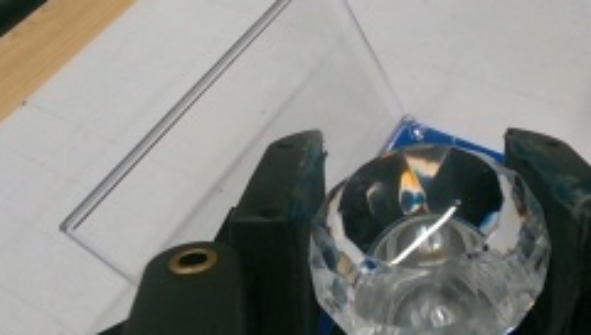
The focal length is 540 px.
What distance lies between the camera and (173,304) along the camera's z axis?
2.80 inches

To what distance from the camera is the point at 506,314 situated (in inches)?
3.00

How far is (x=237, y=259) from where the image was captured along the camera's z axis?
0.08m

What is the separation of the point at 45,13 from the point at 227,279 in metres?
0.42

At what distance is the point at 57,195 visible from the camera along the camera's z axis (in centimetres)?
30.2

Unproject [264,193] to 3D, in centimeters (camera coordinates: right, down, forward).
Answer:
(-0.5, 0.4, 9.0)

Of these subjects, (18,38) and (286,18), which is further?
(18,38)

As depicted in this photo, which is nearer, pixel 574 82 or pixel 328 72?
pixel 328 72

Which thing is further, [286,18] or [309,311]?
[286,18]

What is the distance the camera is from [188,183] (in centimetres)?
19.2

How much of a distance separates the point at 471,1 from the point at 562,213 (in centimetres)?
27.8

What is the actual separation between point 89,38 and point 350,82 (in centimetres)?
24.0

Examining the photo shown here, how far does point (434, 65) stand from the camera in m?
0.30

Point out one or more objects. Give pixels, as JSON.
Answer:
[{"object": "stamp", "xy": [424, 247]}]

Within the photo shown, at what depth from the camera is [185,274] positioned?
78 mm

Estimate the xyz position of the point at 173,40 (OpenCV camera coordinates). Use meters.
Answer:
(-0.074, -0.079, 0.359)

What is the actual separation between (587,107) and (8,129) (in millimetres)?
324

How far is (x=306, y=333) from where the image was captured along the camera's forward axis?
0.281 feet
